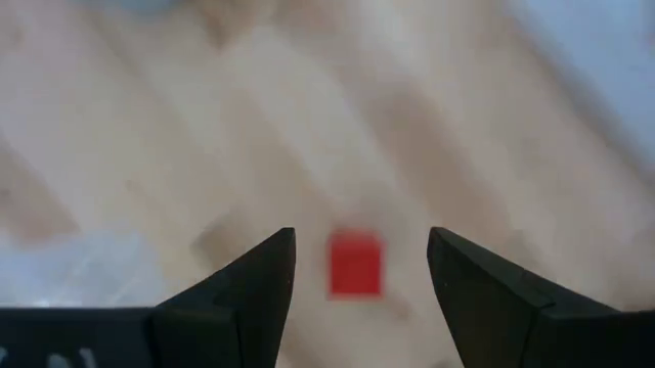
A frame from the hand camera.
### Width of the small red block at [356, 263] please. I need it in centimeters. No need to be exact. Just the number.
3

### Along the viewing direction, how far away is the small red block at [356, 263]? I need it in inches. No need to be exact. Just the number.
7

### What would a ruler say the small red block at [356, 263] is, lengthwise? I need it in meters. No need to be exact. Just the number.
0.04

